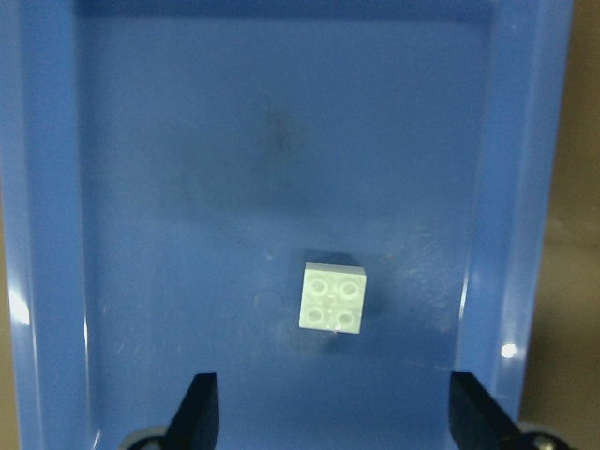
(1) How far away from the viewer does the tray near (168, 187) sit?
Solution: 10.7 inches
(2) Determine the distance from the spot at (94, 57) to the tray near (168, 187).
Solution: 3.4 inches
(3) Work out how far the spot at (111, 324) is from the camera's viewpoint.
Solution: 11.2 inches
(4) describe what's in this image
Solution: A pale toy brick sits in a blue tray, with two black gripper fingers showing at the bottom edge of the view.
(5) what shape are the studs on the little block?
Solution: round
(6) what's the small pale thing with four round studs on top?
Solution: It looks like a toy building brick.
